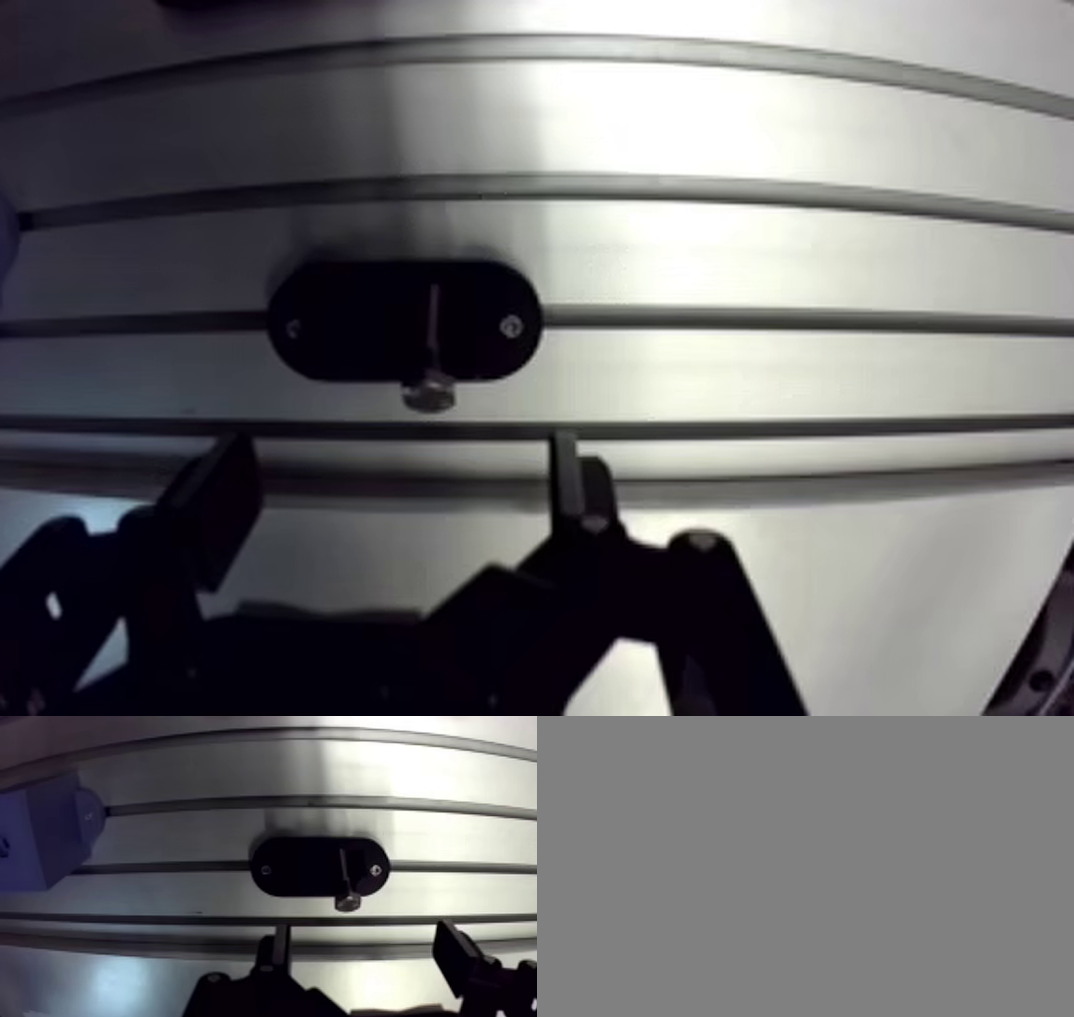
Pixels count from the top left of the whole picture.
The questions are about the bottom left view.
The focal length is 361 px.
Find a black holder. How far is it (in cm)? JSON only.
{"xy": [290, 866], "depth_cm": 26.0}
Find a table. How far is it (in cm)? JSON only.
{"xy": [423, 828], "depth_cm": 26.0}
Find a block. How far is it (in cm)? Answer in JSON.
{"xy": [38, 833], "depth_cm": 19.6}
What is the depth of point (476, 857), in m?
0.269
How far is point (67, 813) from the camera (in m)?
0.227
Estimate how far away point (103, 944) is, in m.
0.307
